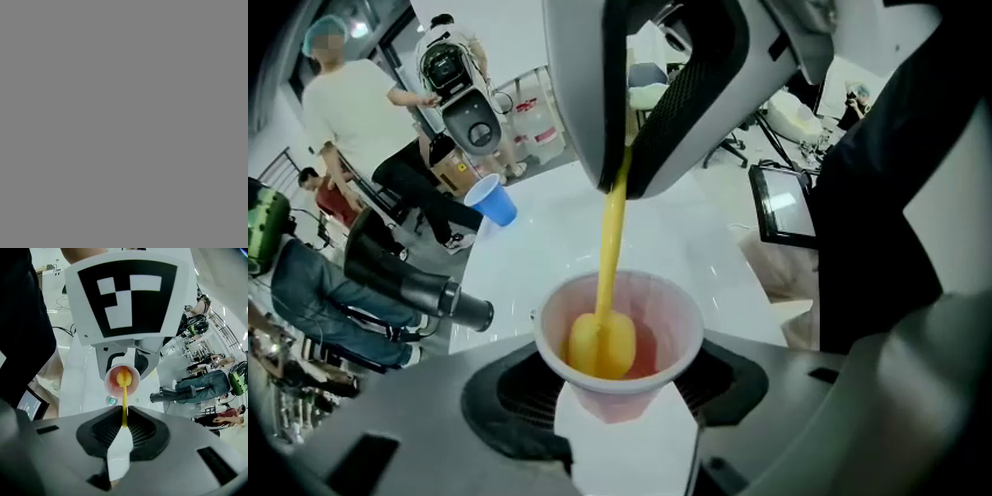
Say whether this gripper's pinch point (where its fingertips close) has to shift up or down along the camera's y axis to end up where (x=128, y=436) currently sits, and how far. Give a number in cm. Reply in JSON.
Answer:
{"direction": "down", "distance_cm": 18.1}

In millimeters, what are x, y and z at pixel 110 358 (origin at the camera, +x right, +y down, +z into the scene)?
(-25, -26, 133)

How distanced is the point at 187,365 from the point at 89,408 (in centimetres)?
368.5

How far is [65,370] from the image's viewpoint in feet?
0.642

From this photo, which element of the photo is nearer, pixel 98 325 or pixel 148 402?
pixel 98 325

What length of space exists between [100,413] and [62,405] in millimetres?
188

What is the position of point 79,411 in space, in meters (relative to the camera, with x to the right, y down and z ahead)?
(-0.130, 0.114, 0.181)

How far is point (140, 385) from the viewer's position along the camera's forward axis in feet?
1.026

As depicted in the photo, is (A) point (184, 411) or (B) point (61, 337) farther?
(A) point (184, 411)

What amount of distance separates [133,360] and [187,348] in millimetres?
4509

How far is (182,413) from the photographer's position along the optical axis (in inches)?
52.21

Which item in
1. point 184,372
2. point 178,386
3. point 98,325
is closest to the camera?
point 98,325

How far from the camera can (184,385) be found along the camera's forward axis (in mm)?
1097

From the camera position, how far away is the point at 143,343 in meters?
0.085

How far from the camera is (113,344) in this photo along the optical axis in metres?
0.115

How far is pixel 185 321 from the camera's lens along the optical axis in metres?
0.905

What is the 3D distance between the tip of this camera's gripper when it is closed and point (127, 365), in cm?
7.2

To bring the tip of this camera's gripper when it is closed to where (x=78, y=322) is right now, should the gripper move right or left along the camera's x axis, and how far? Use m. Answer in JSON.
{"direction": "left", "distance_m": 0.039}

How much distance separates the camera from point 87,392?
0.694ft

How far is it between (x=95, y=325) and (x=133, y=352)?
1.011 ft

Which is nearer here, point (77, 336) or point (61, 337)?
point (77, 336)

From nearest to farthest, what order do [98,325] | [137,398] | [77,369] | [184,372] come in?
[98,325] → [77,369] → [137,398] → [184,372]

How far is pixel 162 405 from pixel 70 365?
1.402ft

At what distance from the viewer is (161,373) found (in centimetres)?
131.4

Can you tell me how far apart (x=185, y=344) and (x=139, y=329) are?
4824 millimetres

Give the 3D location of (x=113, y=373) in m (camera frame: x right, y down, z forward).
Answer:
(-0.025, 0.004, 0.167)

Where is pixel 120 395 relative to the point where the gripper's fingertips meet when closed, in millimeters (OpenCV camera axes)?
(-3, 3, 50)
